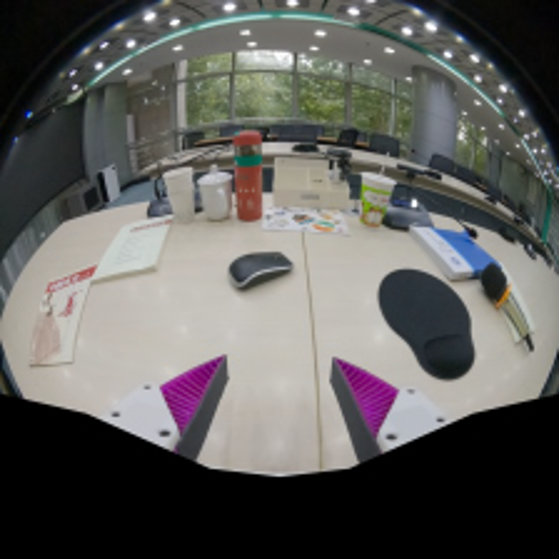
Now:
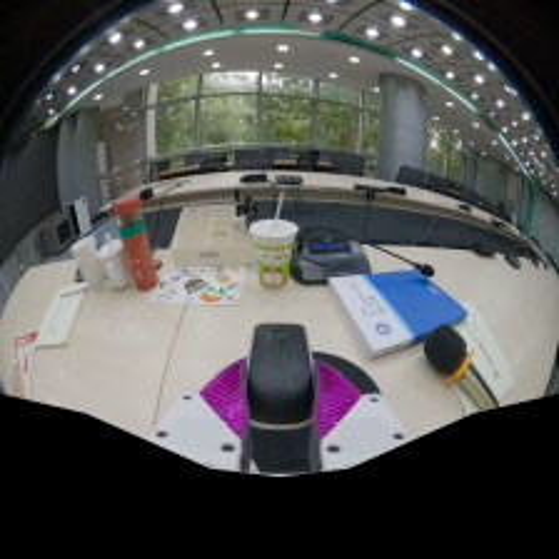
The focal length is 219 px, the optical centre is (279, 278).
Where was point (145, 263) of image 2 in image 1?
[258, 194]
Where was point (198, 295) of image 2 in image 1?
[311, 226]
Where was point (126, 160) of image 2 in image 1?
[153, 132]
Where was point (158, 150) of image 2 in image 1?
[188, 122]
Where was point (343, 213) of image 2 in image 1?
hidden
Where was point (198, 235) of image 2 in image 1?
[296, 180]
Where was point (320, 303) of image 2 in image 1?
[408, 241]
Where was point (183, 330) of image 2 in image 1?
[309, 249]
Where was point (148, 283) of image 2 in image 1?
[256, 213]
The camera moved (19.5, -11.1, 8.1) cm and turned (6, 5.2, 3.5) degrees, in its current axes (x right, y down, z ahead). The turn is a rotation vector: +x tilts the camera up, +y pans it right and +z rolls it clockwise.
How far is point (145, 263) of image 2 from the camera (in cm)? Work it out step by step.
In image 1: (258, 194)
Lens distortion: too large to triangulate
Depth by eye ≈ 42.7 cm
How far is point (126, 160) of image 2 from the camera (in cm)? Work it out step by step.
In image 1: (153, 132)
Lens distortion: too large to triangulate
Depth by eye ≈ 374.2 cm
